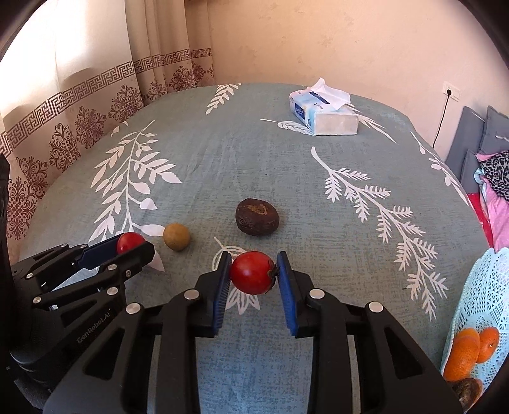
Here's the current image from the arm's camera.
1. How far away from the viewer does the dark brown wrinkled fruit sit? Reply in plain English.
The dark brown wrinkled fruit has a depth from the camera of 17.3 centimeters.
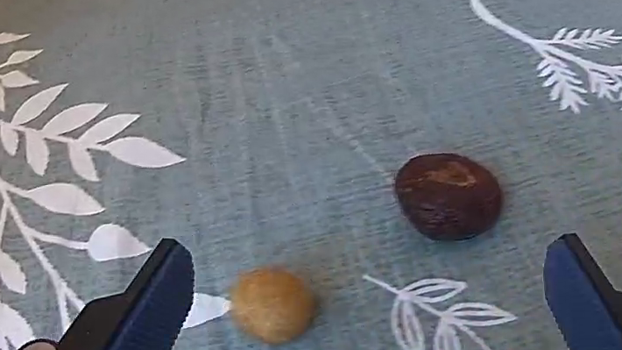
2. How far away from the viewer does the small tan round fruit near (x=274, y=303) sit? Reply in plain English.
The small tan round fruit near (x=274, y=303) has a depth from the camera of 16.3 centimeters.
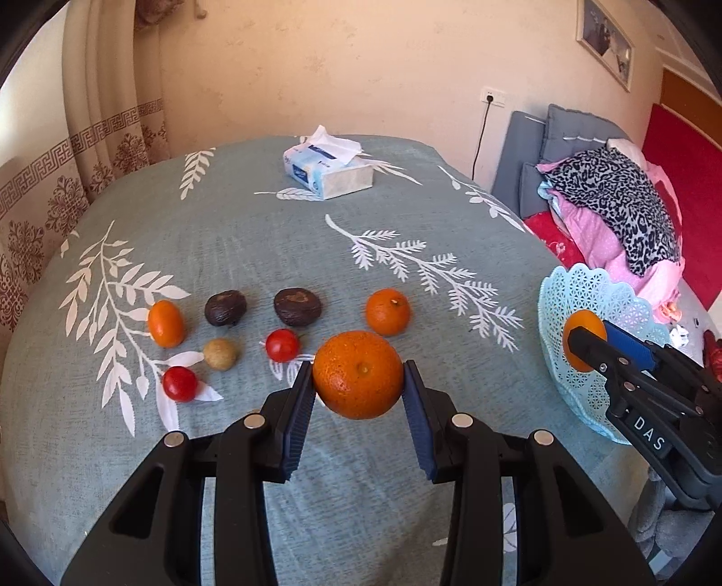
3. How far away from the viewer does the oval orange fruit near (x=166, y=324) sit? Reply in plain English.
The oval orange fruit near (x=166, y=324) has a depth from the camera of 19.2 centimeters.
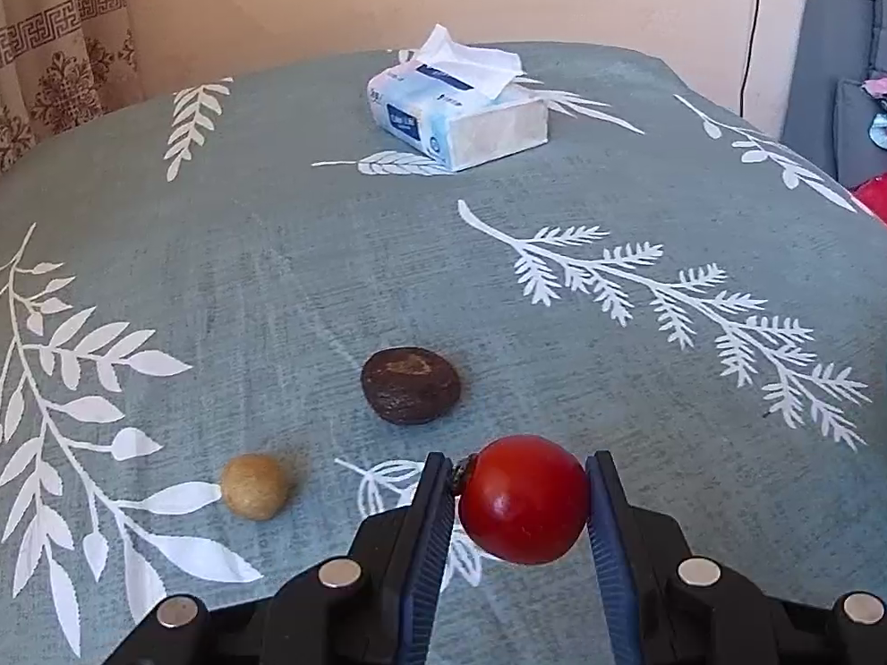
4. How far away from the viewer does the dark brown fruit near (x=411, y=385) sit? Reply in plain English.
The dark brown fruit near (x=411, y=385) has a depth from the camera of 21.7 centimeters.
